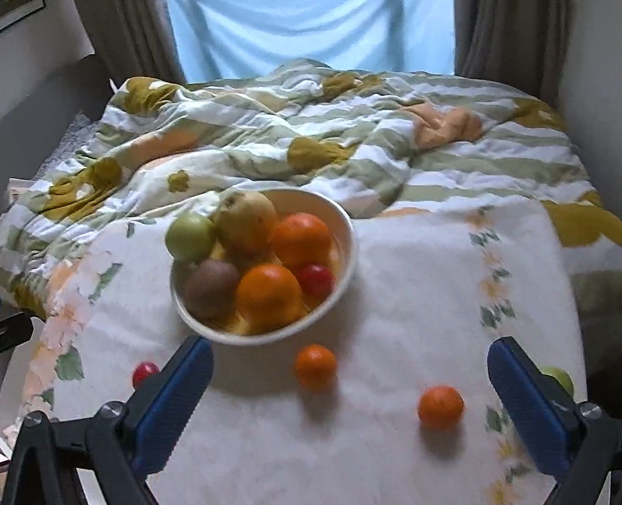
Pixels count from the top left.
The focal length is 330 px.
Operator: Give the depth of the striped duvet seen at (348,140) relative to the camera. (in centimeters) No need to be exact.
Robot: Roughly 82 cm
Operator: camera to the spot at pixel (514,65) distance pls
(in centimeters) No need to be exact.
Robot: Roughly 98 cm
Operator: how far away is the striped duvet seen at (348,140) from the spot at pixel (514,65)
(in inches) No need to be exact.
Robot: Roughly 34 in
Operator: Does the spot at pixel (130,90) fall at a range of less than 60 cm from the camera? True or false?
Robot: False
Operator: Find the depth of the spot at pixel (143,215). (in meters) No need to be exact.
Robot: Roughly 0.78 m
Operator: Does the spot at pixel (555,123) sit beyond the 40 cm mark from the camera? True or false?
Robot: True
